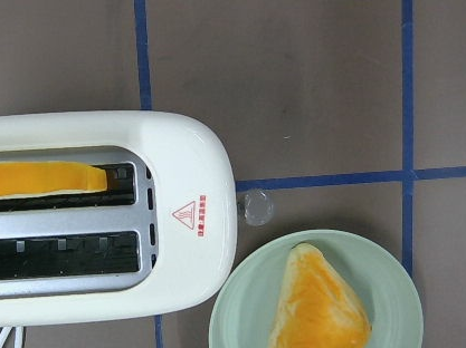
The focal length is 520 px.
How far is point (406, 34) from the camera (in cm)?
46.5
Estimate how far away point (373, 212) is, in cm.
48.6
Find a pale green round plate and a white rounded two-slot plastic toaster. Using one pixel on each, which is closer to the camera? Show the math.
Pale green round plate: at (245, 307), depth ≈ 49.1 cm
White rounded two-slot plastic toaster: at (141, 248), depth ≈ 31.8 cm
Depths: 31.8 < 49.1
Closer: white rounded two-slot plastic toaster
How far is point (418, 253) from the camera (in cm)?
49.3
